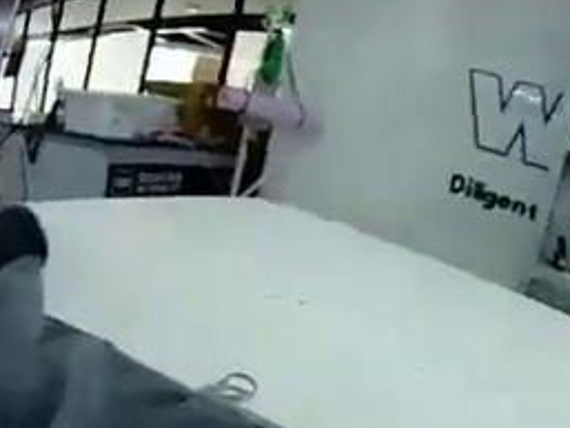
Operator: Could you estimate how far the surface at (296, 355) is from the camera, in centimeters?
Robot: approximately 38.0 centimeters
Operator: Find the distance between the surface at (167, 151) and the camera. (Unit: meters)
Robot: approximately 2.496 meters
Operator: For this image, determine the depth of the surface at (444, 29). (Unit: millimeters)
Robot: approximately 2529 millimeters
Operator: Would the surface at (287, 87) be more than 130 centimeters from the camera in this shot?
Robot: yep
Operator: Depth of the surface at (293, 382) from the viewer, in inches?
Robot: approximately 13.1 inches
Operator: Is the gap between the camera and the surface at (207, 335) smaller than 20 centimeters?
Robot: nope
